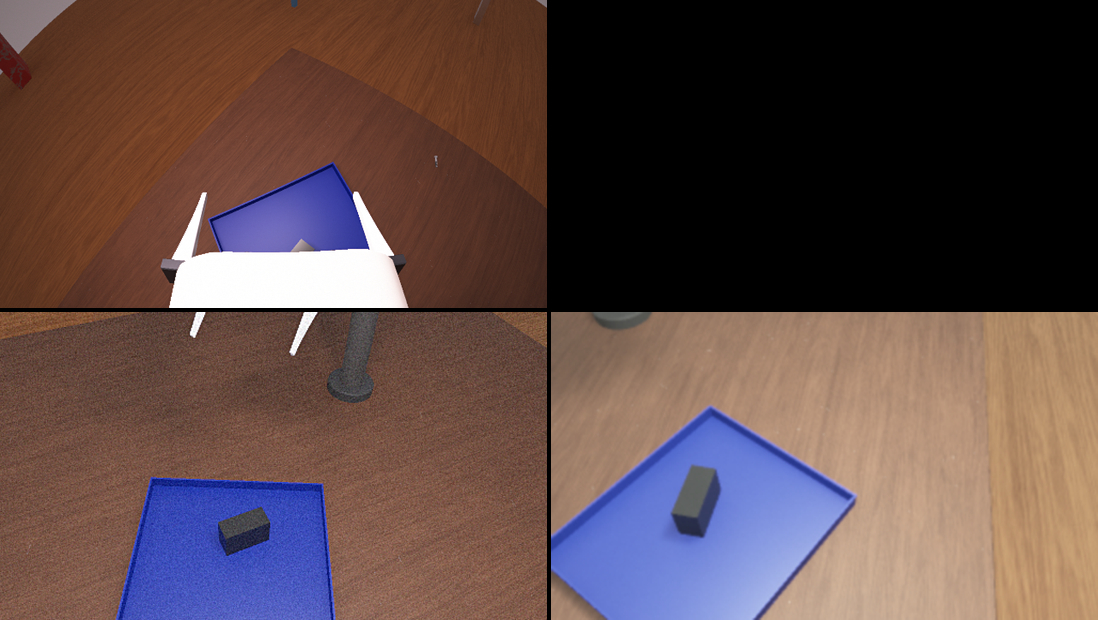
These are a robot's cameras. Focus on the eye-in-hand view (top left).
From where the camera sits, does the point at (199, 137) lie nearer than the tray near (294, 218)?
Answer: No
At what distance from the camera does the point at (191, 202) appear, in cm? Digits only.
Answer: 51.7
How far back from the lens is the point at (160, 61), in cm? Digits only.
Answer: 164.9
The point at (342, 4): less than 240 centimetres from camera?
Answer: Yes
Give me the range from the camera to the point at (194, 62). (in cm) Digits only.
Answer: 159.4
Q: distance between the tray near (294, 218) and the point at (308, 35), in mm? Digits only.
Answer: 1453
